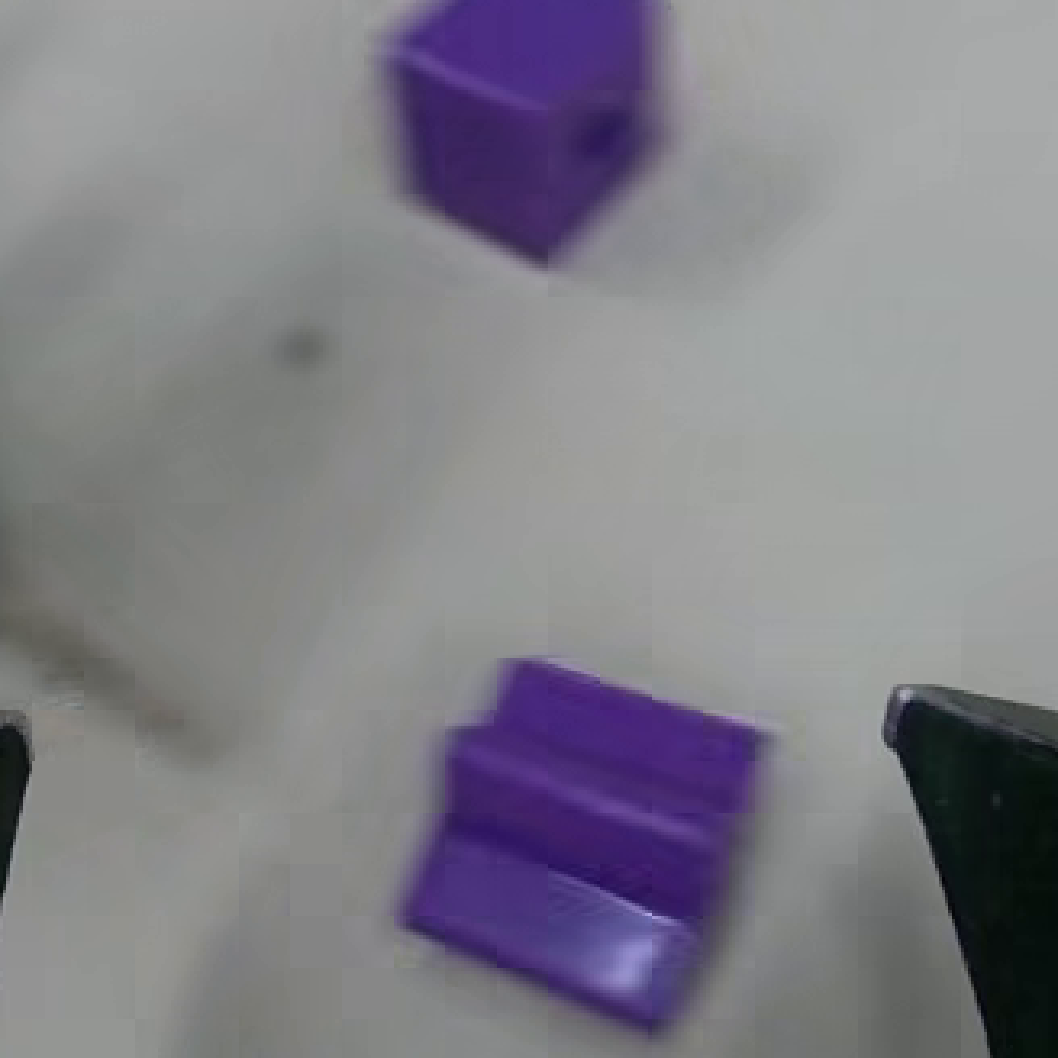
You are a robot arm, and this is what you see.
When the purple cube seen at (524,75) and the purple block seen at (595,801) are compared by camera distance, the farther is the purple cube.
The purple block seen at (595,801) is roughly 2.9 cm across.
